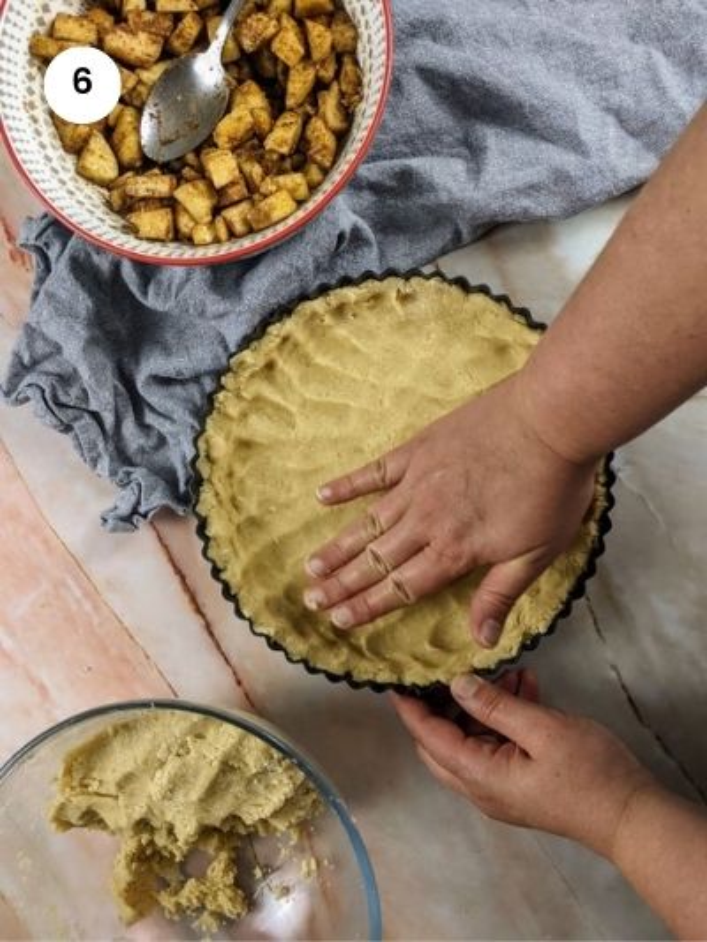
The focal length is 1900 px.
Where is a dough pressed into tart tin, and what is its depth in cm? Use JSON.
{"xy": [340, 426], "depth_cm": 111.3}
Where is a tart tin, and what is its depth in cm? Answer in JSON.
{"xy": [350, 679], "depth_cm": 108.7}
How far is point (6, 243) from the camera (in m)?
1.21
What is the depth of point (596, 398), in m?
0.93
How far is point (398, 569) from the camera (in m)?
1.06
